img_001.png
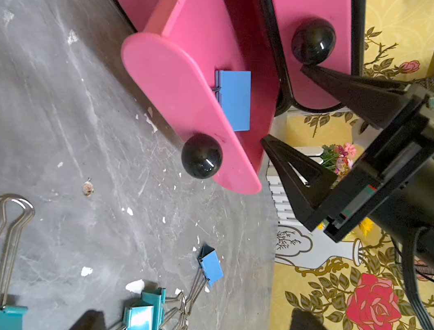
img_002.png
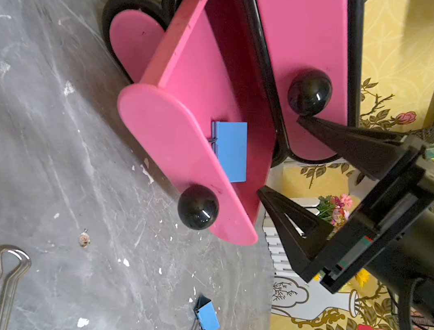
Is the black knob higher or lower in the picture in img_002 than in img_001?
lower
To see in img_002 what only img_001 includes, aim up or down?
down
